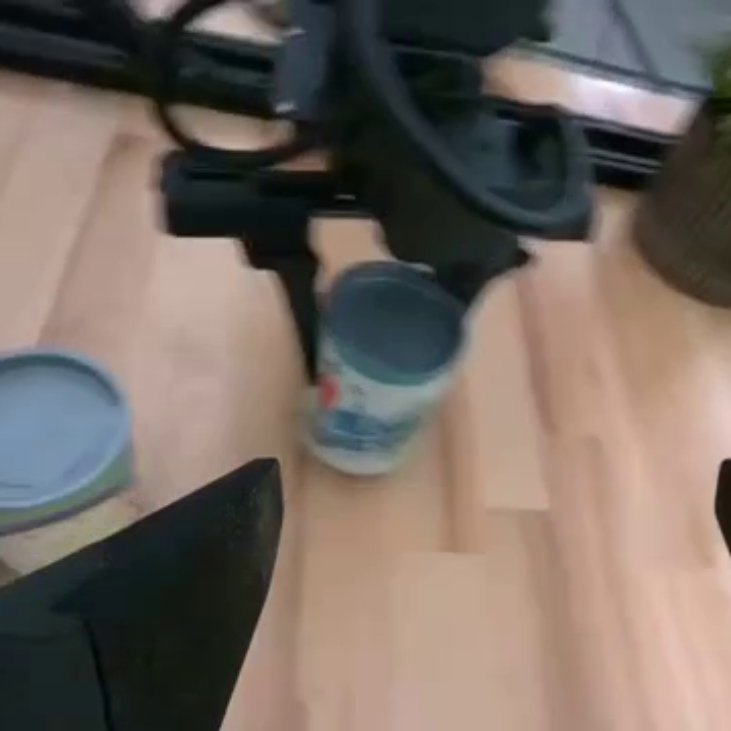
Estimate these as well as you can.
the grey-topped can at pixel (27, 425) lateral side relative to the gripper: Left.
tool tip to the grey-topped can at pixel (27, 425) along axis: 11 centimeters.
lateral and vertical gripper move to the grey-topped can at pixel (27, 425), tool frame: 16 centimeters to the left, 4 centimeters down.
